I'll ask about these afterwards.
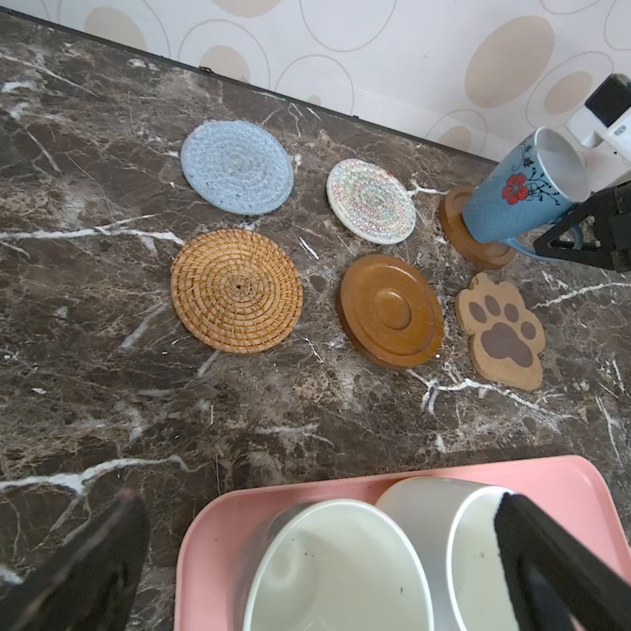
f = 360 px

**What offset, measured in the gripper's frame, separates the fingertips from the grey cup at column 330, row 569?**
Right by 0.6 centimeters, down by 13.8 centimeters, forward by 6.7 centimeters

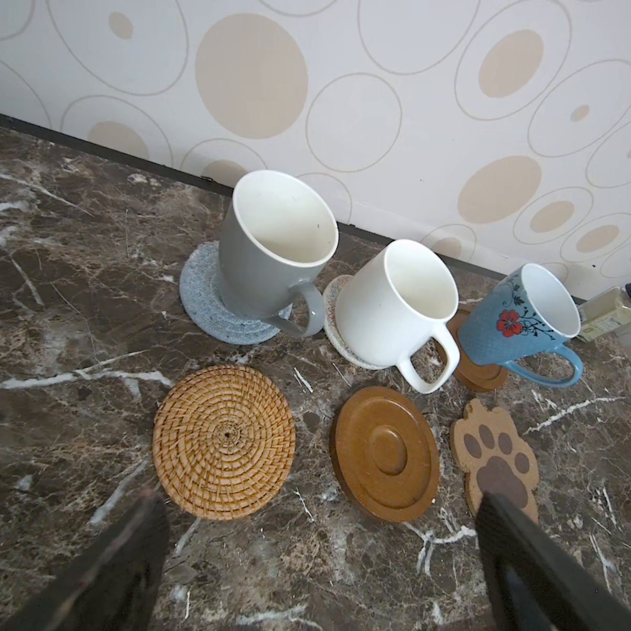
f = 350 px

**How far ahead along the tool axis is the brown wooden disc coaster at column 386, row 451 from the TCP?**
17.3 centimeters

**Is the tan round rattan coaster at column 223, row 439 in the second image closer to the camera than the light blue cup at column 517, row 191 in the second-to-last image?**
Yes

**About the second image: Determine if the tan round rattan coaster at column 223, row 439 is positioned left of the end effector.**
Yes

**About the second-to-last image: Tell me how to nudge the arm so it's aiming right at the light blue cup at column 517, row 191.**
Right by 19.8 centimeters, up by 3.3 centimeters

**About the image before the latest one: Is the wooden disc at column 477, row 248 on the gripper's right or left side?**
Right

